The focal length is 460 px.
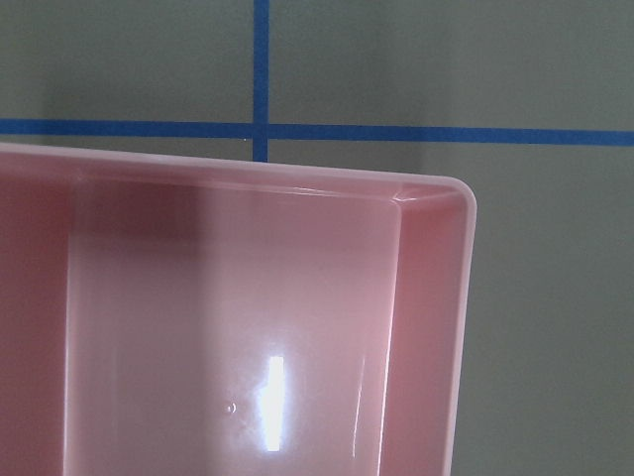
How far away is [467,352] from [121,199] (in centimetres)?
26.1

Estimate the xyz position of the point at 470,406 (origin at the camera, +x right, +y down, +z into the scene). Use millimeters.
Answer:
(110, 123, 331)

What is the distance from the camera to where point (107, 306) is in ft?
1.007

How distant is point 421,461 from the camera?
0.846ft

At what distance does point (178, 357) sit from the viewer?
0.312 metres

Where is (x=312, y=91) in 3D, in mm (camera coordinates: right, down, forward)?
(-4, -97, 306)

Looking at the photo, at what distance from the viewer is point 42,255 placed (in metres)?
0.277

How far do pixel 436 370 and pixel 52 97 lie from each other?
0.291m

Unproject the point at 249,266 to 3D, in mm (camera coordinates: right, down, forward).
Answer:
(-47, 20, 310)

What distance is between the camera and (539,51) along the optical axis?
0.311m

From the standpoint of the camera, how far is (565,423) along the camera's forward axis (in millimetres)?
337

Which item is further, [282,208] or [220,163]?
[282,208]

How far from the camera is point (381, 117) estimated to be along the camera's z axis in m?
0.310

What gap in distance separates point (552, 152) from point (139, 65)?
11.22 inches

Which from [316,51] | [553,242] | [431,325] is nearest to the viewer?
[431,325]

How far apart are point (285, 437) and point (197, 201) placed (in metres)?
0.175

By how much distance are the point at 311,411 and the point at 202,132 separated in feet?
0.673

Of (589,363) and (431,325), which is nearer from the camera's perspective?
(431,325)

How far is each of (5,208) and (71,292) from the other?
8.2cm

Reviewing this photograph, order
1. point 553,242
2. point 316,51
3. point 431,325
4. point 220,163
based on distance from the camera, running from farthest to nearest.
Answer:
point 553,242, point 316,51, point 431,325, point 220,163

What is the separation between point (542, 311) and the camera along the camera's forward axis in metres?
0.328

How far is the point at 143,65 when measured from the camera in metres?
0.299

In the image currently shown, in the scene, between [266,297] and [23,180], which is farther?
[266,297]
